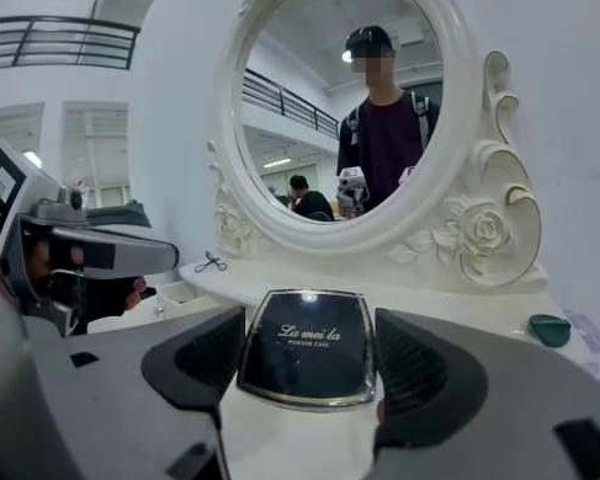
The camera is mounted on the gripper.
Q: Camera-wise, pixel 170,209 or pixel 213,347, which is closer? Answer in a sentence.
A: The closer one is pixel 213,347.
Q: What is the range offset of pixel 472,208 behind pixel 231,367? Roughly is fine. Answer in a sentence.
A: Pixel 472,208 is 96 mm farther back.
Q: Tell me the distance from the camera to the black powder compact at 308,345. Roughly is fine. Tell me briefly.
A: 88 mm, roughly.
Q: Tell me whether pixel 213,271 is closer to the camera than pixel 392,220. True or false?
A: false
